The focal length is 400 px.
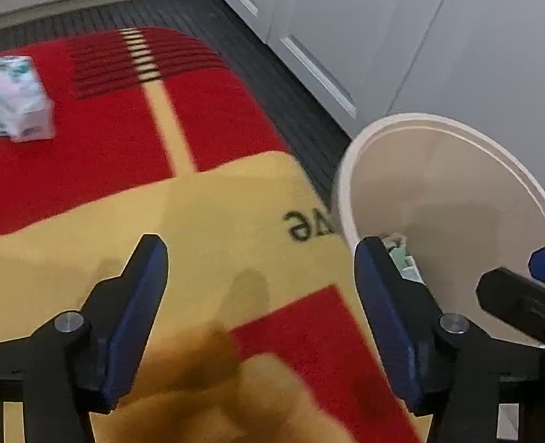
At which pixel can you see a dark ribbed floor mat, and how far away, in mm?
(265, 61), 1083 mm

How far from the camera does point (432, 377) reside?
7.3 centimetres

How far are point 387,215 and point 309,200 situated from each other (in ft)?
0.96

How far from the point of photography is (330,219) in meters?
0.22

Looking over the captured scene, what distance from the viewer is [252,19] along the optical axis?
3.492 ft

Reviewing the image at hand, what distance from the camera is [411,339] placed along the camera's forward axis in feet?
0.26

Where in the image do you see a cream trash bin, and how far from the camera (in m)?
(449,192), 0.448 m

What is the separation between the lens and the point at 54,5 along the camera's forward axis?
101.9cm

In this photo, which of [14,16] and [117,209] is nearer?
[117,209]

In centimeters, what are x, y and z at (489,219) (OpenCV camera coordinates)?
(25.6, 0.7, 43.0)

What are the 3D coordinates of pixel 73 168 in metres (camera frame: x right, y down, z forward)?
(-0.103, -0.024, 0.192)

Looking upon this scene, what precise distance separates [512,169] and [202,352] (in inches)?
15.24

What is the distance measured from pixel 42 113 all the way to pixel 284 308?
0.511ft

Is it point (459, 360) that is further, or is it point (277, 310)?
point (277, 310)

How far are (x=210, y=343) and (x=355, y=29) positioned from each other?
2.527ft

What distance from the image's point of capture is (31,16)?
1.00 m

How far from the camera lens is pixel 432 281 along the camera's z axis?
20.92 inches

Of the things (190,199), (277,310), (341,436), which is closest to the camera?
(341,436)

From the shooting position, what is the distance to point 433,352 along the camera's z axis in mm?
78
